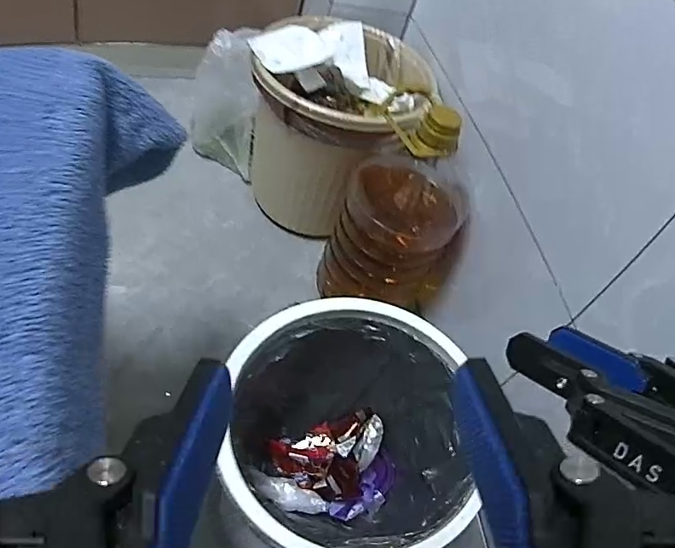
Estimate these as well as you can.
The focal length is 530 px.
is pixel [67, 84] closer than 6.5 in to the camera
No.
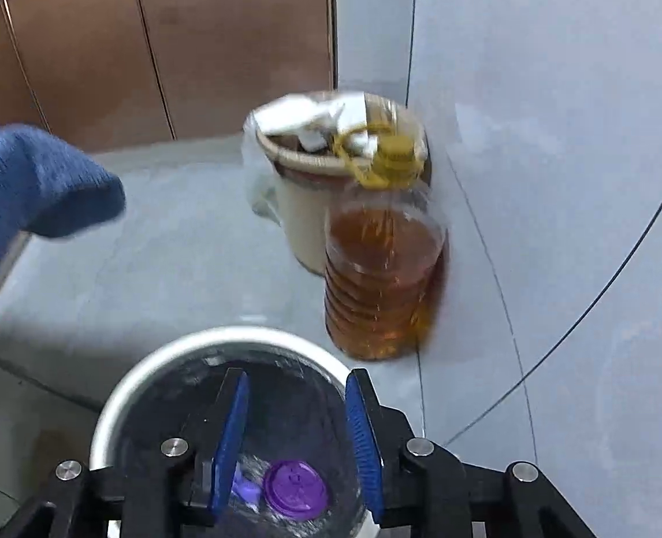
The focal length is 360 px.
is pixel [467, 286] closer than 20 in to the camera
Yes.
